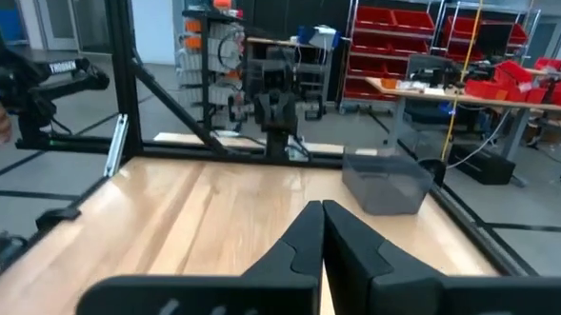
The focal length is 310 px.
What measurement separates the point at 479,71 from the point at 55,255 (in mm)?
3144

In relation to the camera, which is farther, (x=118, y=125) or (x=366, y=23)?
(x=366, y=23)

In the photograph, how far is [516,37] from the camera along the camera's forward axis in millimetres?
3821

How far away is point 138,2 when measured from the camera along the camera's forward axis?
4.53 m

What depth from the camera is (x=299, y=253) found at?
67 millimetres

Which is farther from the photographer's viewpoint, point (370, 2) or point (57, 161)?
point (370, 2)

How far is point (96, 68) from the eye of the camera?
0.92m

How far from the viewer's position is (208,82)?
8.533 ft

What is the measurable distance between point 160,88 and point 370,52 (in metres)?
3.71

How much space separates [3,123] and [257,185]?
19.96 inches

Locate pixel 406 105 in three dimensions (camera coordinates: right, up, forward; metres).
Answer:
(1.234, 0.513, 2.993)

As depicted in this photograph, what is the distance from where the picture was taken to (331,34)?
12.108 feet

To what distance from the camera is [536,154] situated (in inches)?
135.80

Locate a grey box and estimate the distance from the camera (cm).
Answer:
[387,188], 57.8 cm

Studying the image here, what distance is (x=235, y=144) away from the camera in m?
0.85

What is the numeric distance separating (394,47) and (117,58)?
3.94 m

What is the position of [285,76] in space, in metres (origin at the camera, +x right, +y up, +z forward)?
(0.009, 0.154, 0.588)

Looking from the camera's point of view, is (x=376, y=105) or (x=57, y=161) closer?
(x=57, y=161)
